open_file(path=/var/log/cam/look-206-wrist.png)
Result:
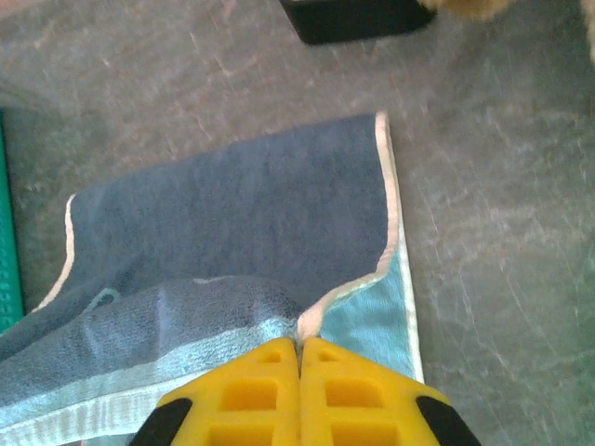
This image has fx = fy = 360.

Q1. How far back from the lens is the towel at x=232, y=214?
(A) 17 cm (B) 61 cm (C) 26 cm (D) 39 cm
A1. C

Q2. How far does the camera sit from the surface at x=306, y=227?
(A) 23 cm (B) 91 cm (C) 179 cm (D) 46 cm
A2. A

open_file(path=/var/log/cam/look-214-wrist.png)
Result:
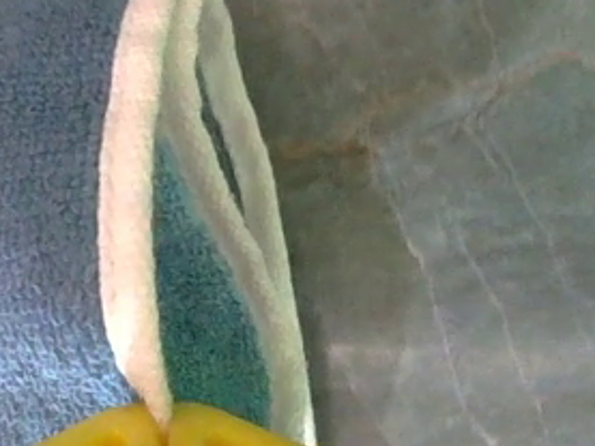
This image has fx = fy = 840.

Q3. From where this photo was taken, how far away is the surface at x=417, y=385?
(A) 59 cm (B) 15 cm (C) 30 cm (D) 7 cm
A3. B

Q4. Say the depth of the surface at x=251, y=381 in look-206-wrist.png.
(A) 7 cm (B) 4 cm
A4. A

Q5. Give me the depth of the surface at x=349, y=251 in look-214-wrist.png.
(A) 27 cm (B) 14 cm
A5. B

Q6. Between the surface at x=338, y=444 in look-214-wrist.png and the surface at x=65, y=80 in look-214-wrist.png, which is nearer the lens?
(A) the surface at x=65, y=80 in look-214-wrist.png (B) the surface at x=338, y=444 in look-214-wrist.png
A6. A

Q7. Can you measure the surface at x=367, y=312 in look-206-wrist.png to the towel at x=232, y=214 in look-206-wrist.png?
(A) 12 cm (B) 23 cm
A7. A

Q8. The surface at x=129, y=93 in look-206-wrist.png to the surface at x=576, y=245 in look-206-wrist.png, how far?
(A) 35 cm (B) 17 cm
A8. A

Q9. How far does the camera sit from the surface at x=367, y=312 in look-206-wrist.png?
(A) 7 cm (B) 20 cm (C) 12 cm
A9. B

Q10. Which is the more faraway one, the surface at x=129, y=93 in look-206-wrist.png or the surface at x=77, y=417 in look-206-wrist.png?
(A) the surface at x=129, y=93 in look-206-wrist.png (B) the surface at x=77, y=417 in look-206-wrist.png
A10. A

